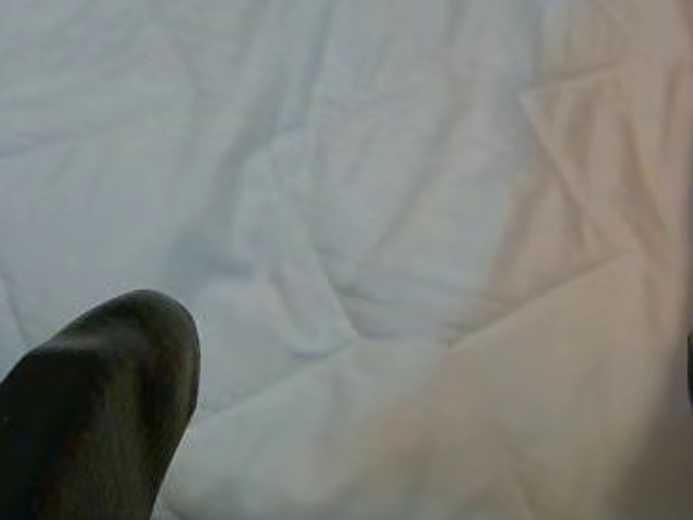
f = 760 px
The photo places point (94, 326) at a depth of 9 centimetres.
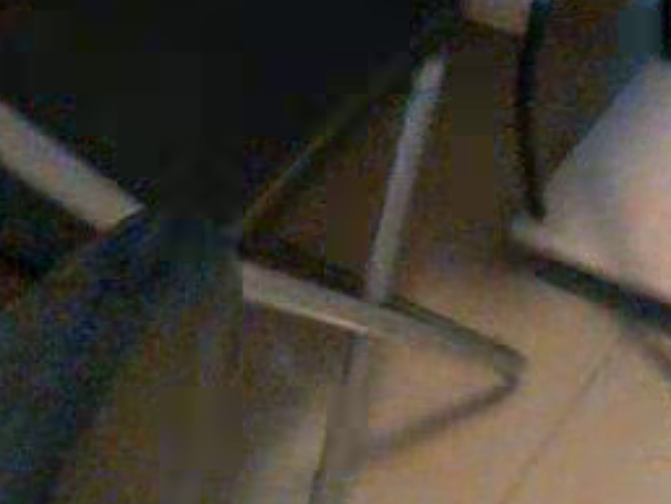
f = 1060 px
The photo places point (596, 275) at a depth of 98 centimetres.
